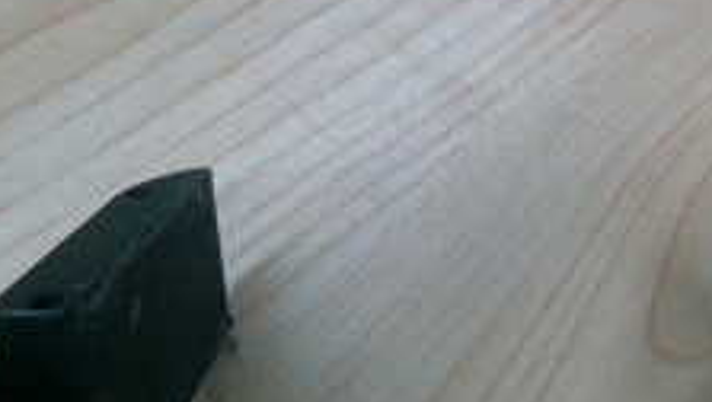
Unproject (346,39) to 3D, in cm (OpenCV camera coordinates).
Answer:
(-0.1, -2.9, 12.6)

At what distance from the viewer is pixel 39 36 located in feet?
0.432

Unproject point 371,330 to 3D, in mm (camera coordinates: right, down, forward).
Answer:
(3, 19, 102)

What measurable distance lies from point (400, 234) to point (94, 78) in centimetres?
6.1

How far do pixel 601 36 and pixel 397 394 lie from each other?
2.87 inches

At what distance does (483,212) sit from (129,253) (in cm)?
5.7

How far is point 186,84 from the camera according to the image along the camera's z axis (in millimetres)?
124

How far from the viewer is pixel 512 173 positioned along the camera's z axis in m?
0.111

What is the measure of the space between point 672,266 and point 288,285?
5.9cm

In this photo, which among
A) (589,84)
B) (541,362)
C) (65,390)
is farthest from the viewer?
(589,84)

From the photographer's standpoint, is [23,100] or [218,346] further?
[23,100]

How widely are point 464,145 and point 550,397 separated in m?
0.043

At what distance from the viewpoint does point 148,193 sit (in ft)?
0.279

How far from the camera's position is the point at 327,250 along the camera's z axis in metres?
0.108

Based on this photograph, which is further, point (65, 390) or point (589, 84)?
point (589, 84)

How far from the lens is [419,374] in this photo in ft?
0.322

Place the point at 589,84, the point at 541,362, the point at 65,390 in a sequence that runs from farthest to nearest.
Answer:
the point at 589,84
the point at 541,362
the point at 65,390

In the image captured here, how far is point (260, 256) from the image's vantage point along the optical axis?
0.109 m

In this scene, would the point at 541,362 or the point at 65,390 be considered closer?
the point at 65,390

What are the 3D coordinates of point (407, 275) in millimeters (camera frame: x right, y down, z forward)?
(8, 11, 105)

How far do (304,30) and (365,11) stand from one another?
12 millimetres

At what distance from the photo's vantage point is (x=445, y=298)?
0.338 ft

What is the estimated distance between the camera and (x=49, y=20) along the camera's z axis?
0.133 metres
